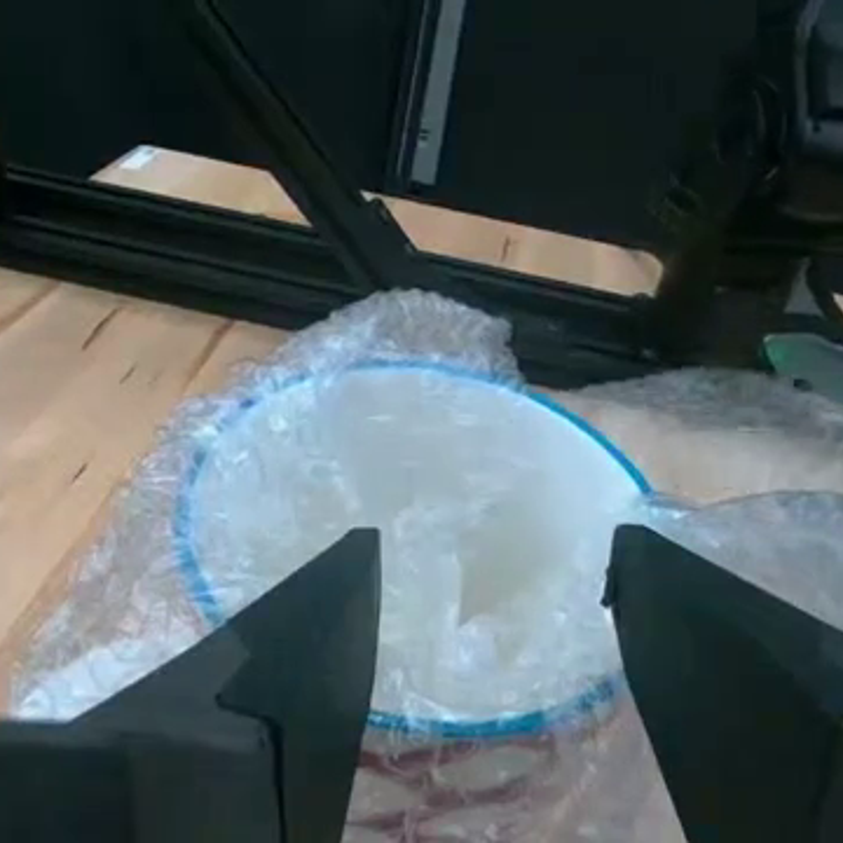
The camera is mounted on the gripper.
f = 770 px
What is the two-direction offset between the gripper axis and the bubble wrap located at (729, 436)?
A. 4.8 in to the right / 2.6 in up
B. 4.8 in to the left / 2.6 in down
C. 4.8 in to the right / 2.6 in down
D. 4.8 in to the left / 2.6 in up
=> C
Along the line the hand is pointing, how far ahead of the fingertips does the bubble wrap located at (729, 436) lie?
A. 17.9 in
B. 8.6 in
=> B
